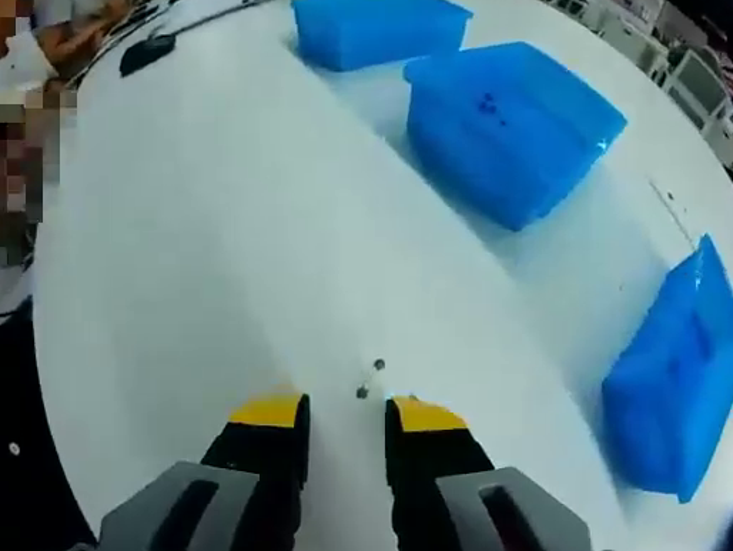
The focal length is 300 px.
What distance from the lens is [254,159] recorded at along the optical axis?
187 mm

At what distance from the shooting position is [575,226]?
17.6 centimetres

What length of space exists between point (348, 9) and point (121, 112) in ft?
0.949

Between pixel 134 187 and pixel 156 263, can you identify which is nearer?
pixel 156 263

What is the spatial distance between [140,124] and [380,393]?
1.029ft

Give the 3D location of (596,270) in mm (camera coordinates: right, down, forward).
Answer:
(159, 0, 164)

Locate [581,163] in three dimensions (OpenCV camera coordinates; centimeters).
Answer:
(13.7, -6.7, 14.5)

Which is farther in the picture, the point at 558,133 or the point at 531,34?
the point at 531,34

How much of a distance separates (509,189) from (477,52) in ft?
0.392

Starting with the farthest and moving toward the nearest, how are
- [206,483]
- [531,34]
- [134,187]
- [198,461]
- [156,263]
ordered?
[531,34] → [134,187] → [156,263] → [198,461] → [206,483]

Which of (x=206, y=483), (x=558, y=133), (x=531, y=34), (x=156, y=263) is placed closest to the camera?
(x=206, y=483)

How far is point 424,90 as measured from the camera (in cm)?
15.3

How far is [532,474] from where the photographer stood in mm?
119

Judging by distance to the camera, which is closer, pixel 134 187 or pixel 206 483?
pixel 206 483

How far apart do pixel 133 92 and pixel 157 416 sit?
368 millimetres

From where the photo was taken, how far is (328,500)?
11.5 centimetres

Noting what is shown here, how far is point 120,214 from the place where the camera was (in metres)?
0.167

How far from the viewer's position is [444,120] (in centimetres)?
15.8

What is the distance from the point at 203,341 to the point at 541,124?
0.308m

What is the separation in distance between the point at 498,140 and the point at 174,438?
22.9 centimetres

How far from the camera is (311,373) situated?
138mm

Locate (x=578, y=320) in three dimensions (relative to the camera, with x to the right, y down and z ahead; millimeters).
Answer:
(130, 29, 151)

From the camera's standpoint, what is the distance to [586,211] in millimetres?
181
